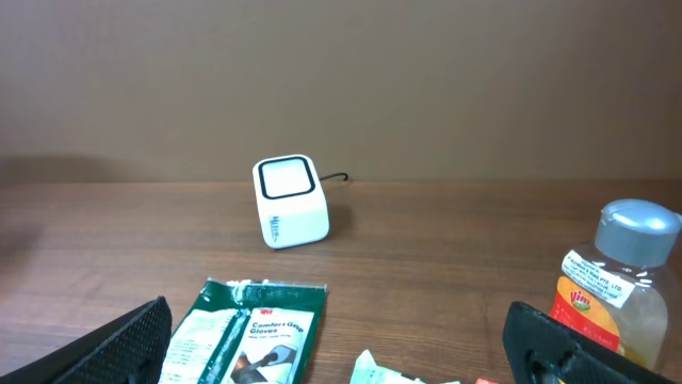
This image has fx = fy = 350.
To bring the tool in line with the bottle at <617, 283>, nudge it right.
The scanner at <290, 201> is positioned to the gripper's left.
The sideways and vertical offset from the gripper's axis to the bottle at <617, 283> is 16.5 cm to the right and 6.2 cm down.
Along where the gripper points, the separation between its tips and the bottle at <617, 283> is 9.1 cm.
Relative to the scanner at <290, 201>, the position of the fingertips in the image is lower.
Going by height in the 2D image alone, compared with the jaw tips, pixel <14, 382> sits lower.
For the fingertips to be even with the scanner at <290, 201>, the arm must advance 33.2 cm.
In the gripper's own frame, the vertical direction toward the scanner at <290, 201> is down.
